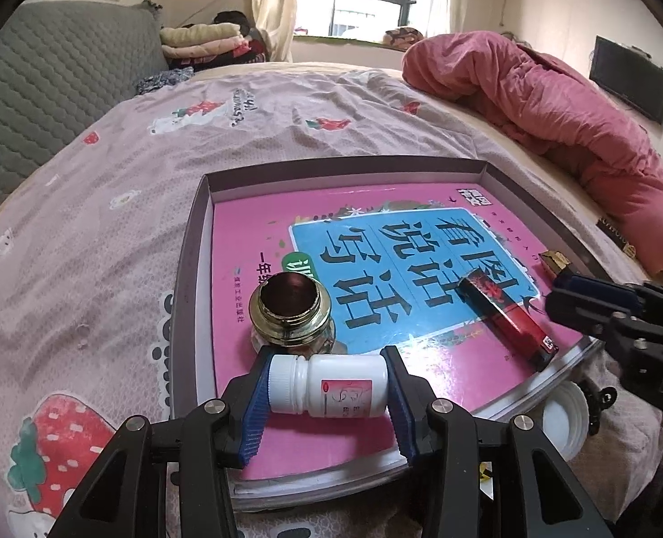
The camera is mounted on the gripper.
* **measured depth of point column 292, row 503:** 6.3 centimetres
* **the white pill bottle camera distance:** 9.6 centimetres
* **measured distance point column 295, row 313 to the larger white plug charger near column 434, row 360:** not found
